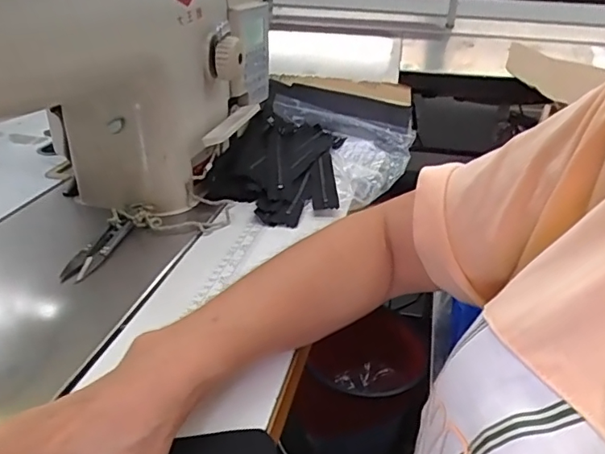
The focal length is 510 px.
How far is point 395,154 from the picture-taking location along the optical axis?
2.173 feet

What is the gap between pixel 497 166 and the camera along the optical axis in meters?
0.304

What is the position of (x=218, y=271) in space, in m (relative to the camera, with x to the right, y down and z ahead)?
(-0.068, 0.037, 0.419)

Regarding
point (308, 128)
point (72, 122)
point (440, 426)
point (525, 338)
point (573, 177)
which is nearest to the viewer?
point (525, 338)

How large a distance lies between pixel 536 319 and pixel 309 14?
3.508ft

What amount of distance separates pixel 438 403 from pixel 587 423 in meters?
0.068

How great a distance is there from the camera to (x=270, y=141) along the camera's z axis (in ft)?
2.101

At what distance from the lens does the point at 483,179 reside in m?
0.307

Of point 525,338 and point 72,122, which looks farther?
point 72,122

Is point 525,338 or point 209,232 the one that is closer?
point 525,338

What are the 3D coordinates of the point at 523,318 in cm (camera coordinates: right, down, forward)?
(8.9, 3.7, 20.8)

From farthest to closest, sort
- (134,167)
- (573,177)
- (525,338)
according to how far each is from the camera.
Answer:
(134,167) > (573,177) > (525,338)

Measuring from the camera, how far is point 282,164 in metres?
0.580

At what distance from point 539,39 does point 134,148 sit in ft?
3.100

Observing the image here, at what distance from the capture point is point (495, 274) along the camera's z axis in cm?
31.4

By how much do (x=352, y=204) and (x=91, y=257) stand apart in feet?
0.835

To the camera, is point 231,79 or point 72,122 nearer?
point 72,122

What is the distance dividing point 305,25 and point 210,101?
0.685 meters

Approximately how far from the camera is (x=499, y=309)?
0.224 meters

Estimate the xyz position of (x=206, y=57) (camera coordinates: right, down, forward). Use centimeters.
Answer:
(-9.3, -16.5, 50.1)

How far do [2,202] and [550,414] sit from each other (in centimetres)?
54.6

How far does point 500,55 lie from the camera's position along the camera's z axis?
3.366ft

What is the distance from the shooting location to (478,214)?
0.993 feet
